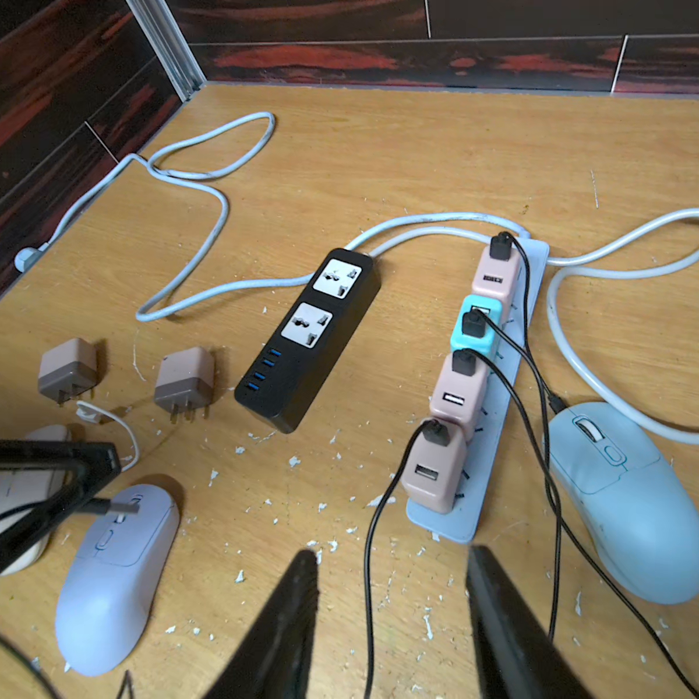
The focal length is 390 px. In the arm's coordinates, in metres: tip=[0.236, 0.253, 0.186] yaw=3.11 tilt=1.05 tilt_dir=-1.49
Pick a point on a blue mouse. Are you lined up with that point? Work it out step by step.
Blue mouse: pixel (627, 503)
Where the gripper would land if it went straight down: (448, 602)
Offset right in the picture ≈ 0.103 m
Offset up in the picture ≈ 0.042 m
Picture right, in the arm's axes = (cos(yaw), sin(yaw)) = (cos(3.11), sin(3.11)) = (-1.000, 0.032)
Picture up, in the arm's axes = (-sin(yaw), cos(yaw)) = (-0.032, -1.000)
Move = offset right × picture right + offset up × picture up = 0.103 × (-1.000, 0.032) + 0.042 × (-0.032, -1.000) = (-0.104, -0.039) m
Target = tip + move = (0.236, 0.253) + (-0.104, -0.039) = (0.132, 0.214) m
Length of the move = √((-0.104)² + (-0.039)²) = 0.111 m
Lined up (within 0.02 m)? 0.111 ≥ 0.02, so no
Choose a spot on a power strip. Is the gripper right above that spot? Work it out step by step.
Power strip: pixel (448, 523)
Where the gripper would land if it went straight down: (448, 602)
Offset right in the picture ≈ 0.005 m
Offset up in the picture ≈ 0.036 m
Picture right, in the arm's axes = (cos(yaw), sin(yaw)) = (cos(3.11), sin(3.11)) = (-1.000, 0.032)
Picture up, in the arm's axes = (-sin(yaw), cos(yaw)) = (-0.032, -1.000)
Move = offset right × picture right + offset up × picture up = 0.005 × (-1.000, 0.032) + 0.036 × (-0.032, -1.000) = (-0.006, -0.036) m
Target = tip + move = (0.236, 0.253) + (-0.006, -0.036) = (0.230, 0.217) m
Length of the move = √((-0.006)² + (-0.036)²) = 0.036 m
Lined up (within 0.02 m)? 0.036 ≥ 0.02, so no
